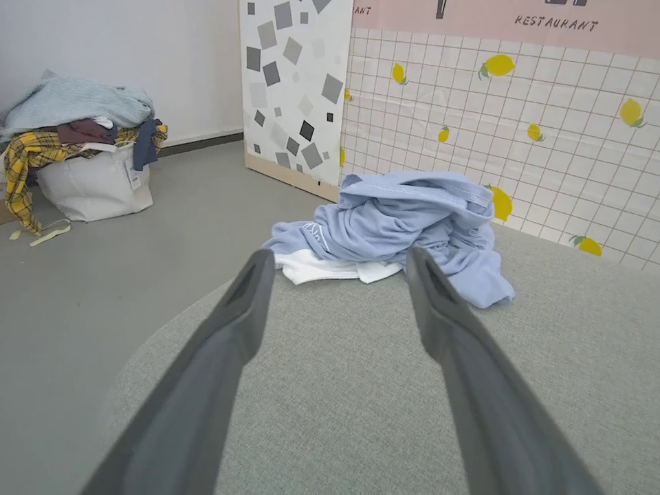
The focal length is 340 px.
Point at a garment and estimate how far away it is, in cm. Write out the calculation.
Position in the image: (67, 98)
Edges: (1, 112), (147, 96)
Span in pixels = sqrt((147 - 1)^2 + (112 - 96)^2) = 147 px
True span ≈ 45.6 cm
Distance from the camera = focal length * true span / span in pixels = 340 * 45.6 / 147 = 105.5 cm
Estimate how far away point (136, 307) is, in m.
0.807
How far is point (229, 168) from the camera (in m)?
1.658
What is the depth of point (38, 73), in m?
1.180
